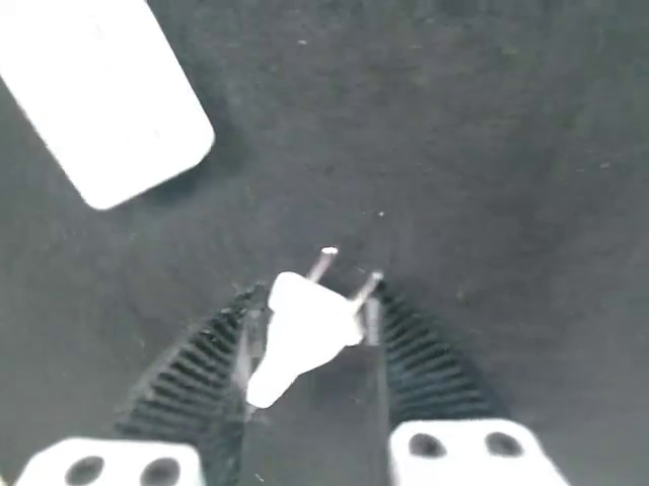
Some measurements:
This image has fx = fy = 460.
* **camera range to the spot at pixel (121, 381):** 14.8cm
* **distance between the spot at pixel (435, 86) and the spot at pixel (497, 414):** 8.3cm
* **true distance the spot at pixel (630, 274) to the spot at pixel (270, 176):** 12.8cm
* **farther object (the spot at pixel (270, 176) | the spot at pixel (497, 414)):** the spot at pixel (270, 176)
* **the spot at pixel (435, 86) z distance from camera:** 12.4cm
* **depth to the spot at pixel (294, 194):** 13.1cm
